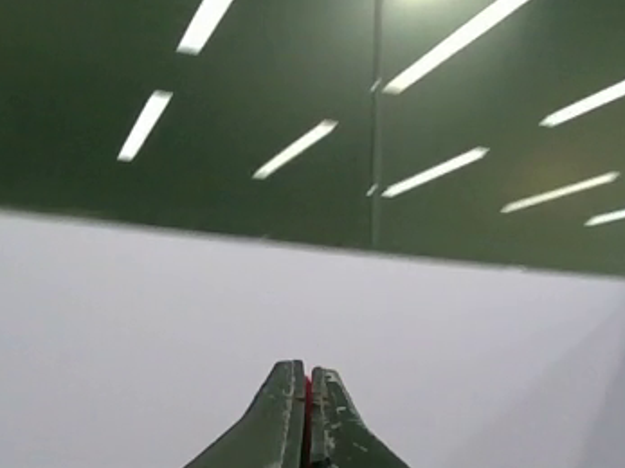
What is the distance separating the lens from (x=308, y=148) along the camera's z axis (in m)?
2.04

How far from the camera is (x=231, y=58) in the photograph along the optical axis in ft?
6.20

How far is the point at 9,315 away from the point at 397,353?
0.49 meters

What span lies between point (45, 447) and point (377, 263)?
18.81 inches

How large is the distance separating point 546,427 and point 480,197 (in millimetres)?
1209

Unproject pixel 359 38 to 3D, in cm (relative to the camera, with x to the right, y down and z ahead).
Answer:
(12.4, -51.2, 190.5)

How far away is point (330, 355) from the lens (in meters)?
0.92

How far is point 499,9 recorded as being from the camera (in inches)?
76.94

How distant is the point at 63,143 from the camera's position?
2014 millimetres

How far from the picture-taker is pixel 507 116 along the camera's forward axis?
2064 mm

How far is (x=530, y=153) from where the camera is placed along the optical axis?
7.013ft

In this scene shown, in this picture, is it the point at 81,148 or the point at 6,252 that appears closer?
the point at 6,252

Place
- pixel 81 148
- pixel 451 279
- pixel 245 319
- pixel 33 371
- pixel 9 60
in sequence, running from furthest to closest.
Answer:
pixel 81 148
pixel 9 60
pixel 451 279
pixel 245 319
pixel 33 371

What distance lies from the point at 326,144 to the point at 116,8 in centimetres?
65.7

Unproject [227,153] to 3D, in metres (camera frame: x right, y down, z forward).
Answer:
(-0.241, -0.225, 2.039)

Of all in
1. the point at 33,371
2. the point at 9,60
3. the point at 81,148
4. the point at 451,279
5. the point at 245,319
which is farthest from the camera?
the point at 81,148

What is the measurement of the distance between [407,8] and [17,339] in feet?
4.76

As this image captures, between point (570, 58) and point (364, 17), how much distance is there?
617 millimetres

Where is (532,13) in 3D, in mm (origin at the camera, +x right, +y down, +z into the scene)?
(602, -601, 1970)

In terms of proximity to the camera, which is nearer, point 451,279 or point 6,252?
point 6,252

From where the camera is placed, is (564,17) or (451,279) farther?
(564,17)

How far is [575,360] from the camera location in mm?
1072

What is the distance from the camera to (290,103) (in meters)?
1.97
